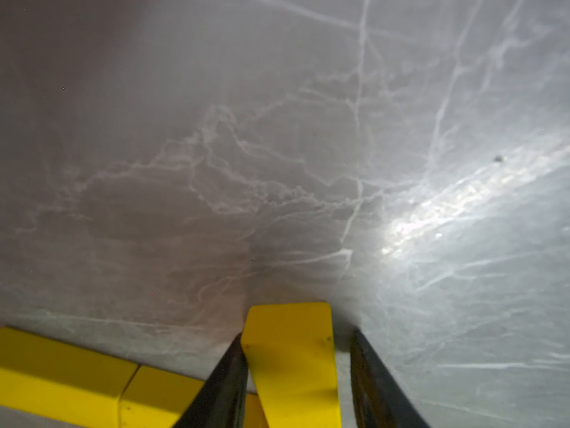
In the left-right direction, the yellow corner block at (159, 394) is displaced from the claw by 6.0 cm left.
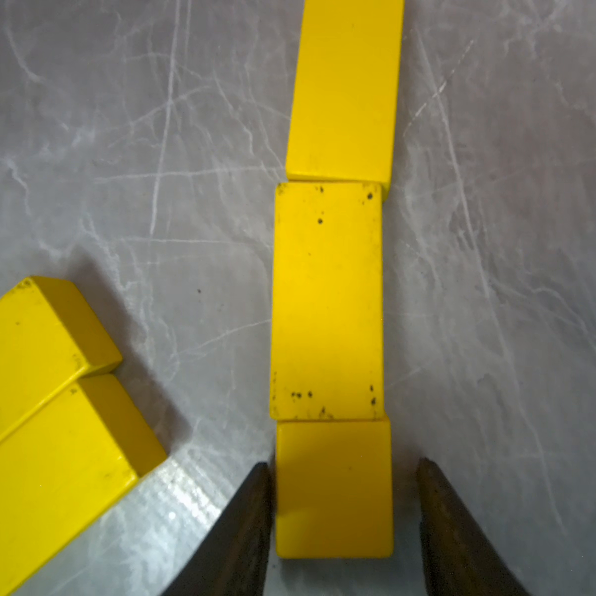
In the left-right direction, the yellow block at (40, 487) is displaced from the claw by 8.0 cm left.
